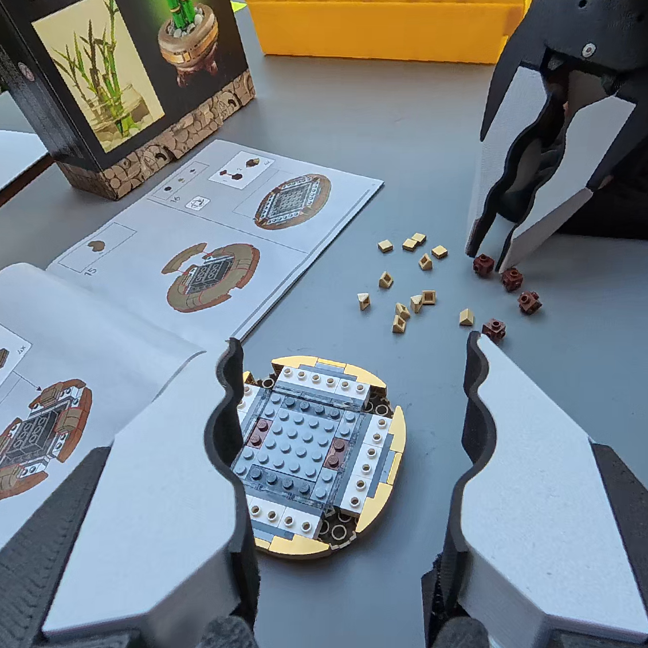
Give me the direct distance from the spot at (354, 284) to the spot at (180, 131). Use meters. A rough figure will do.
0.24 m
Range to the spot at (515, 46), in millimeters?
267 mm
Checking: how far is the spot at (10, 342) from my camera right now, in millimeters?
301 mm
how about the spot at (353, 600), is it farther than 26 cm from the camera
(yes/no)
No
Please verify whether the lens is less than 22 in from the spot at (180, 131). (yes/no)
Yes
